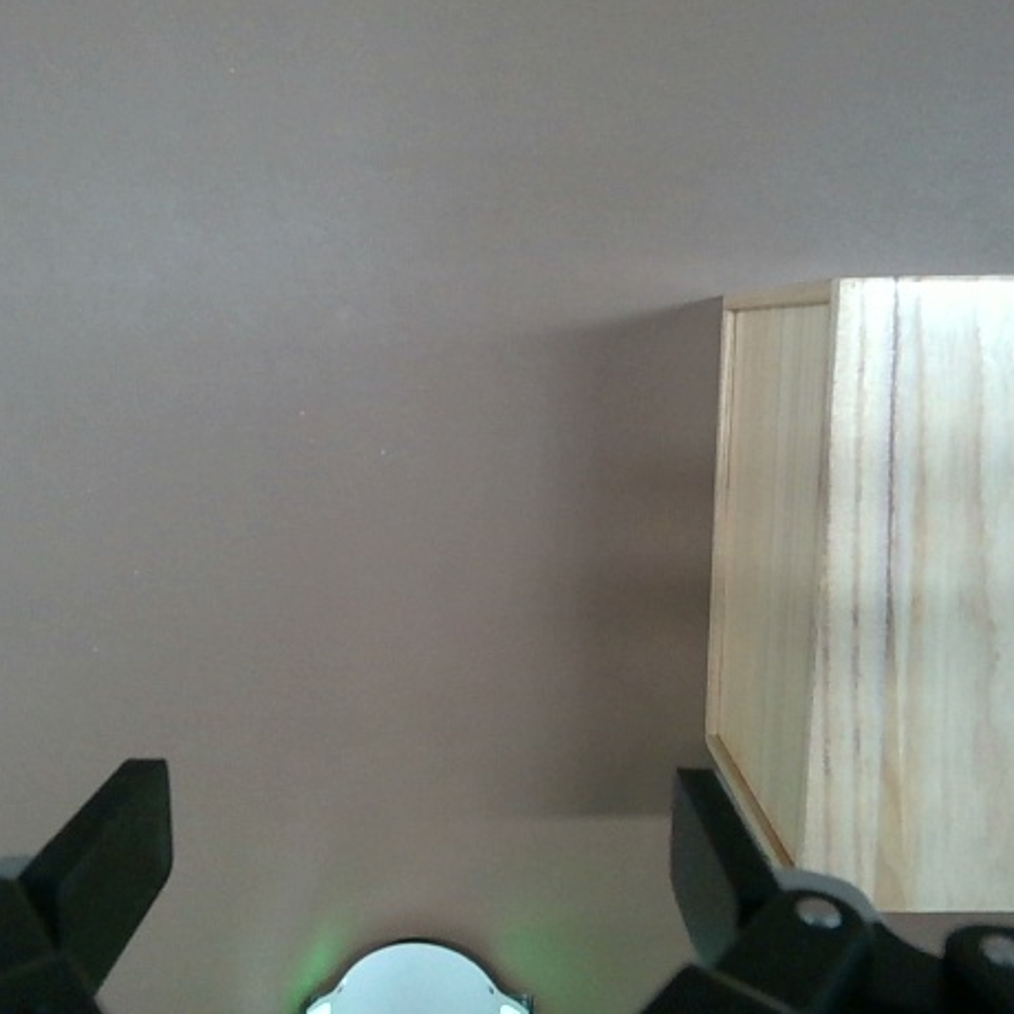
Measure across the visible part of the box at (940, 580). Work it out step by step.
Real span ≈ 33.8 cm
Endpoints: (940, 278), (940, 909)
Apparent span = 909 − 278 = 631 px
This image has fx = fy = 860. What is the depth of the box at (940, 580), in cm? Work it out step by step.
Distance = focal length × real span / apparent span = 860 × 33.8 / 631 = 46.1 cm
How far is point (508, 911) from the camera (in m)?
0.708
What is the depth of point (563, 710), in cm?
67.5
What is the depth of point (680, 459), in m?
0.638
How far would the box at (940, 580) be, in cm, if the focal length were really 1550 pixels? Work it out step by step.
Distance = focal length × real span / apparent span = 1550 × 33.8 / 631 = 83.0 cm
